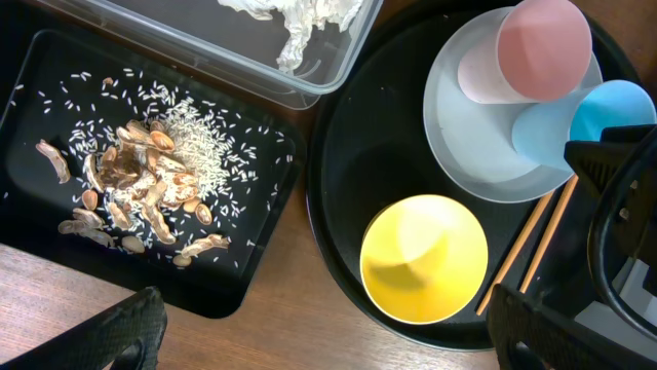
> How much reach is still needed along the approach axis to get level with the shallow black tray at pixel [203, 288] (cm)? A rough figure will do.
18
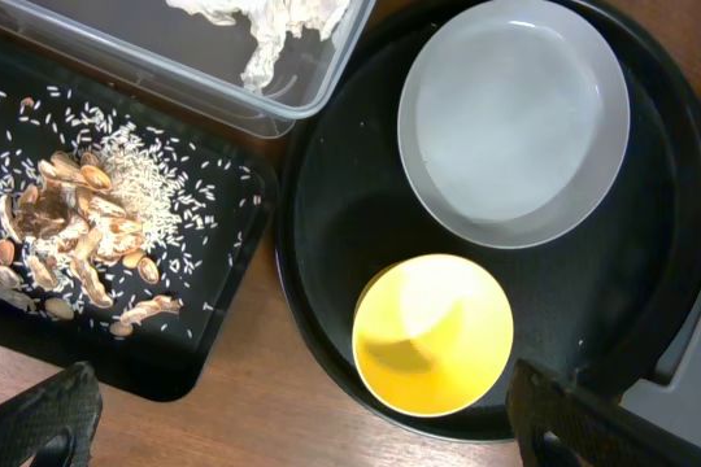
> How much reach is still needed along the approach axis to get level with the shallow black tray at pixel [148, 363] (cm)? A rough figure will do.
18
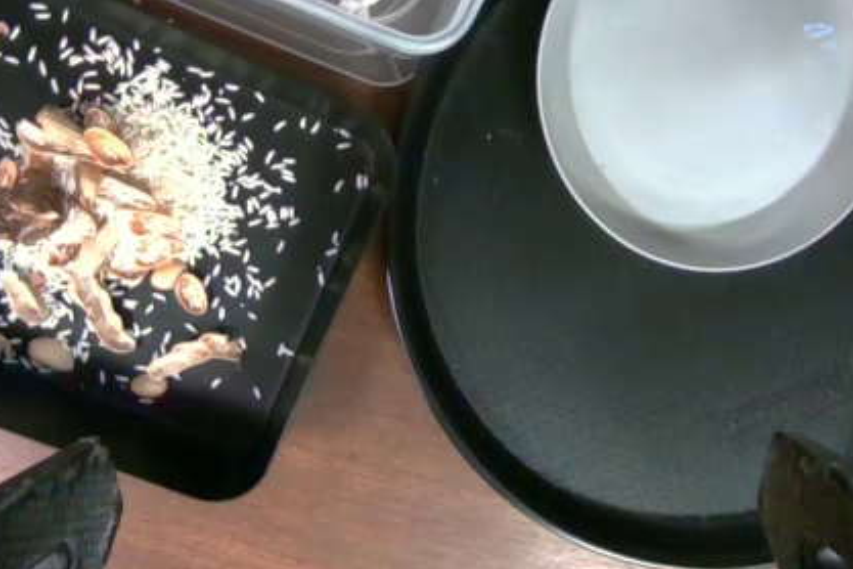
> How much reach is still needed along the approach axis to get level with the shallow black tray at pixel [191, 441] (cm)? A rough figure will do.
18
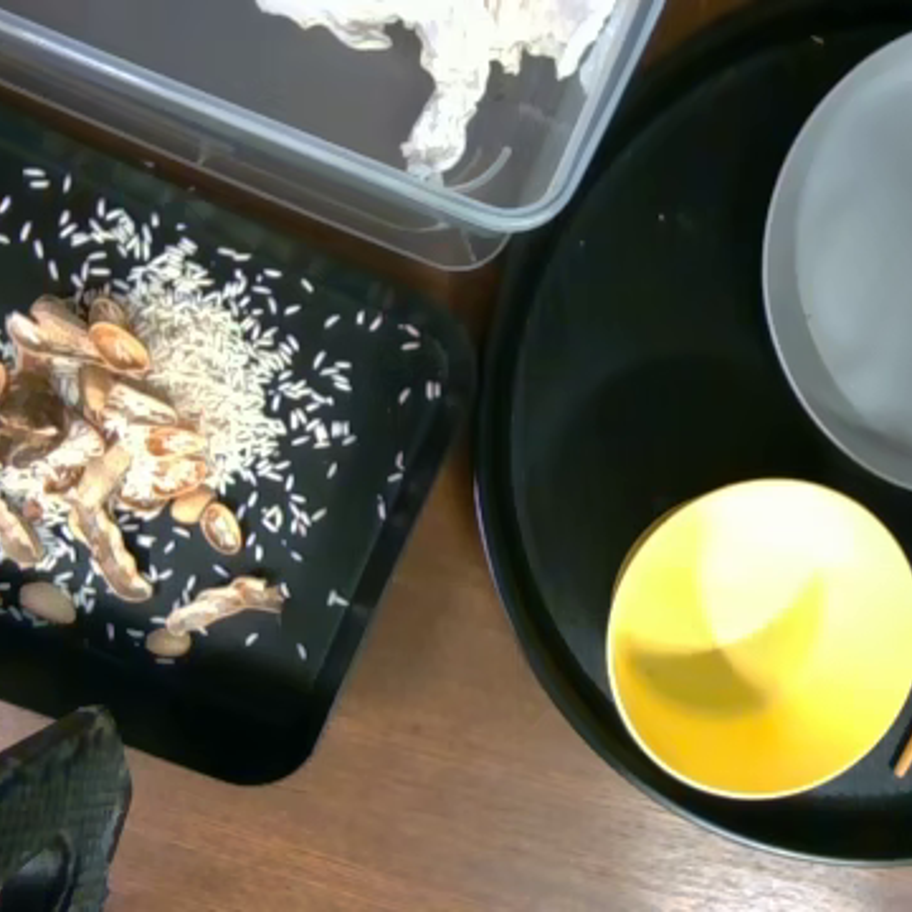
> How much reach is still needed along the approach axis to get level with the shallow black tray at pixel [221, 710] (cm)? A rough figure will do.
18
